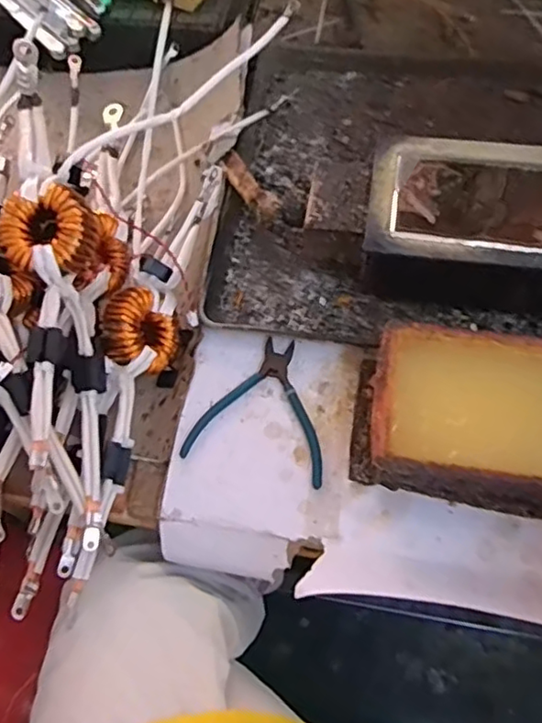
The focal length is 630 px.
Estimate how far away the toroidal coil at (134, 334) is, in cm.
58.2
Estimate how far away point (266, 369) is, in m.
0.57
